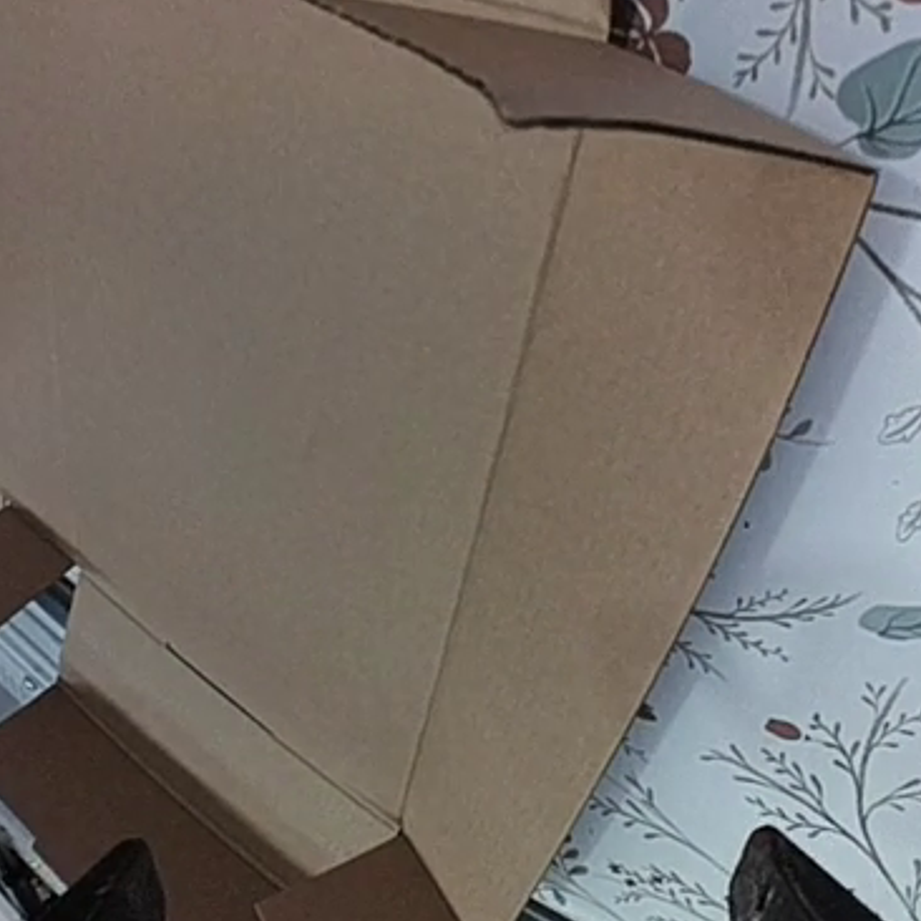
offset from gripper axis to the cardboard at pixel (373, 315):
1.5 centimeters left and 3.1 centimeters up
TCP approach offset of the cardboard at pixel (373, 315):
13.1 centimeters
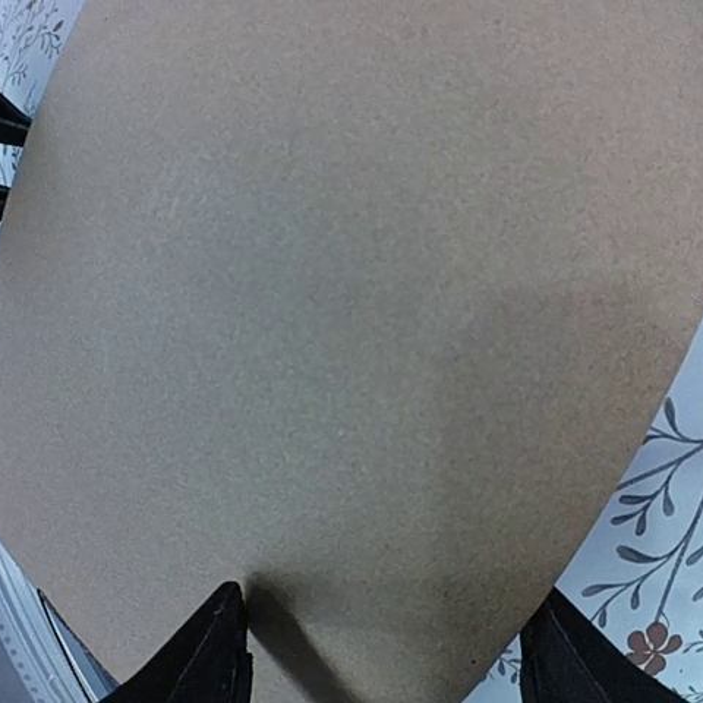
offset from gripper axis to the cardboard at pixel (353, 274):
0.5 centimeters left and 6.4 centimeters up
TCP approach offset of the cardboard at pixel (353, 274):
1.7 centimeters
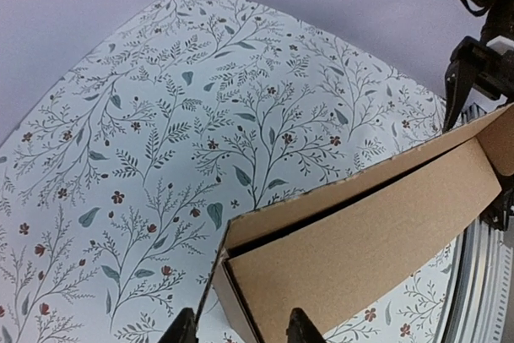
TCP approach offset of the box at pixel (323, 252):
5.9 centimeters
